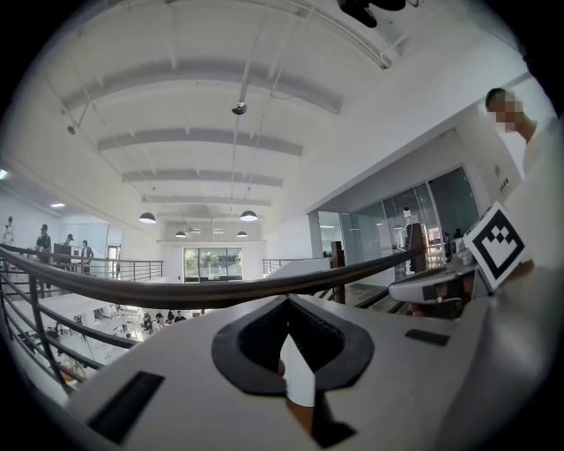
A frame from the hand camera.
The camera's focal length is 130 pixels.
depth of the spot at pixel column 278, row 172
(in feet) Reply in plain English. Relative to the camera, the spot at pixel column 278, row 172 sits at a depth of 14.3 ft.
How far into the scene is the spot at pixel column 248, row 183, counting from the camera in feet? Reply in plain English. Relative to the camera, the spot at pixel column 248, row 183 sits at a depth of 14.6 ft.
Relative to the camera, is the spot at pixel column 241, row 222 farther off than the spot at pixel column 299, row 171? yes
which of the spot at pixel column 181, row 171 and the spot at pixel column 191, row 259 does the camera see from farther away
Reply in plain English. Of the spot at pixel column 181, row 171 and the spot at pixel column 191, row 259, the more distant from the viewpoint is the spot at pixel column 191, row 259.
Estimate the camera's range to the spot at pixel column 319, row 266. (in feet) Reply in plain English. Seen from the camera, the spot at pixel column 319, row 266 lies at a depth of 7.6 ft.
